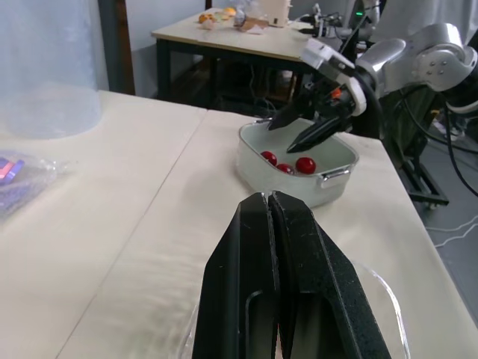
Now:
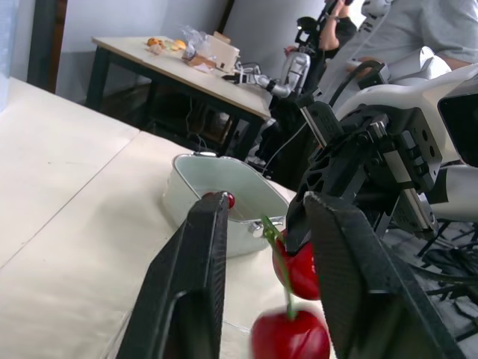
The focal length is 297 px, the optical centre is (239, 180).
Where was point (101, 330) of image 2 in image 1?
hidden
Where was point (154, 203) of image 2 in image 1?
[230, 173]
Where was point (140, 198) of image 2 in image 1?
[217, 171]
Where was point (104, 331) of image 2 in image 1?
hidden
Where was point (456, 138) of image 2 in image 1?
moved
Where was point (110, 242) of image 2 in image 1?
[200, 211]
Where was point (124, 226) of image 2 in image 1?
[208, 197]
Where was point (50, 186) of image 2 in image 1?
[146, 174]
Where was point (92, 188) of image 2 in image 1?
[178, 169]
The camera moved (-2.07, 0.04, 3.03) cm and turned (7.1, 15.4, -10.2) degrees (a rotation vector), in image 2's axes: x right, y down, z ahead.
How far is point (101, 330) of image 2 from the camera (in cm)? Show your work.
Match in image 1: hidden, so can't triangulate
Estimated depth ≈ 24.4 cm
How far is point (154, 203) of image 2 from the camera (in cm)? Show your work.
Match in image 1: (230, 173)
Lens distortion: small
Corrected for the turn = (230, 173) rotated by (-7.1, -15.4, 10.2) degrees = (146, 202)
Parallax in x = 146 - 154 = -8 px, too small to triangulate
Estimated depth ≈ 42.3 cm
